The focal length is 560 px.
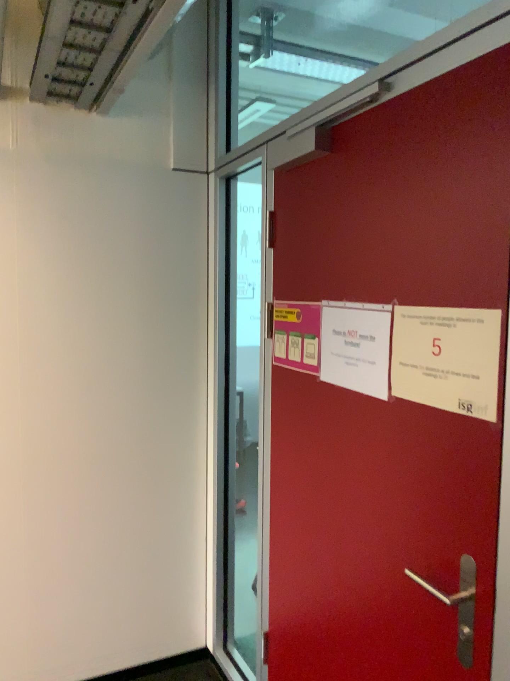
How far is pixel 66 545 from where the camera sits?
2.22m

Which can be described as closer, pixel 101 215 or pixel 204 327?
pixel 101 215

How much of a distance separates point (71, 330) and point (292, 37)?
6.58 feet

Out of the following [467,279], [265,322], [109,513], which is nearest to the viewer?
[467,279]

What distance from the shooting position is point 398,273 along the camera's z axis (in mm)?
1296

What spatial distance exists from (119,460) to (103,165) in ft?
3.86

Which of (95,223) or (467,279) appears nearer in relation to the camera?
(467,279)

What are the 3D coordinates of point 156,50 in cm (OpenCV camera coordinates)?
(-39, -113, 227)

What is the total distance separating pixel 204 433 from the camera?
2.43m

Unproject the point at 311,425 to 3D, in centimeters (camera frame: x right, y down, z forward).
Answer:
(17, 27, 167)

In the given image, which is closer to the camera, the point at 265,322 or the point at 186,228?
the point at 265,322

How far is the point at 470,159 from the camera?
1094 mm

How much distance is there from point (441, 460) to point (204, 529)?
1.53m

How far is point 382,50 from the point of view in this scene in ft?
10.8

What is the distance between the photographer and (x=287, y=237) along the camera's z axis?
1.79m

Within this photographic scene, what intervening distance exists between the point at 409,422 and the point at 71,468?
4.80ft

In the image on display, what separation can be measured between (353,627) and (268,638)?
603 mm

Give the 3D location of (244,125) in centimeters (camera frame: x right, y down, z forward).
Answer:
(-4, -92, 250)

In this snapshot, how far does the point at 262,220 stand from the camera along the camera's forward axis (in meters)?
1.91

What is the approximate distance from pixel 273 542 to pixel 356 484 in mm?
596

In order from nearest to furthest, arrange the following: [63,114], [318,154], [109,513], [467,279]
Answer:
[467,279], [318,154], [63,114], [109,513]

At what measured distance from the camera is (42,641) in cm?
221

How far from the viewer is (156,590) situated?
94.9 inches
